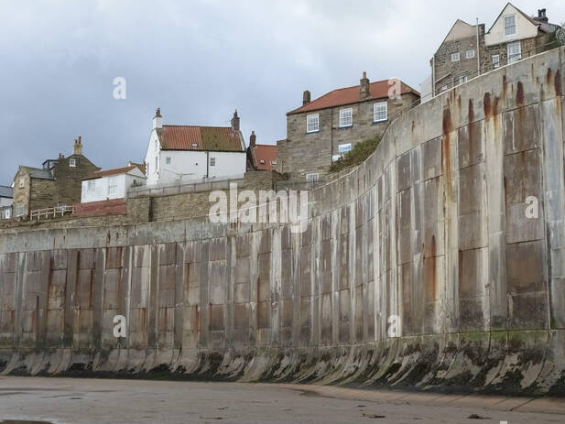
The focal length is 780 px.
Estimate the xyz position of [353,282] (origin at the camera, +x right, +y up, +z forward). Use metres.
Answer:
(2.24, -2.26, 24.84)

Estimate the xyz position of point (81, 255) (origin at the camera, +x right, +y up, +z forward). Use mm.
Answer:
(-9261, -1996, 35608)

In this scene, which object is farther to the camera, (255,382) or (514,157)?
(255,382)

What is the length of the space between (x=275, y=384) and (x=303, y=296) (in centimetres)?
362

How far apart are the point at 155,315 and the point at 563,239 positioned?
67.8 ft

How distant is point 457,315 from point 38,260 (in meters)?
24.5

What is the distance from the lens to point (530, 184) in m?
16.7

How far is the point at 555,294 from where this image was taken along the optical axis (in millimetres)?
15812

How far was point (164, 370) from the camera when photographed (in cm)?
3111

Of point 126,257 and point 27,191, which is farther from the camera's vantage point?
point 27,191

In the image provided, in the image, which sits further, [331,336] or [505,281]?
[331,336]

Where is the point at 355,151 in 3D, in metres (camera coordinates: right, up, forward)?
(5.06, 4.15, 54.50)

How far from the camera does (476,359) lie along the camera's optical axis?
667 inches

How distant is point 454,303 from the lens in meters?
18.1

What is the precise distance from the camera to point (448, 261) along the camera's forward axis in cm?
1863

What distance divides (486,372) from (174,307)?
59.9ft

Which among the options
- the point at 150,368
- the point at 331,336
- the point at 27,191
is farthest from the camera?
the point at 27,191

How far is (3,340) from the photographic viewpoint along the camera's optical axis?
120ft

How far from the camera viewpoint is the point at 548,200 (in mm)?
16338

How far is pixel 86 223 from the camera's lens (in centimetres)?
5459

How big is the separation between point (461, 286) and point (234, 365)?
43.5 feet

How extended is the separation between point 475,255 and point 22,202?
6751cm

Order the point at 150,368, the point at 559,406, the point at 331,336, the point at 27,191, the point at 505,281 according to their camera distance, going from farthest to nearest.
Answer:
1. the point at 27,191
2. the point at 150,368
3. the point at 331,336
4. the point at 505,281
5. the point at 559,406
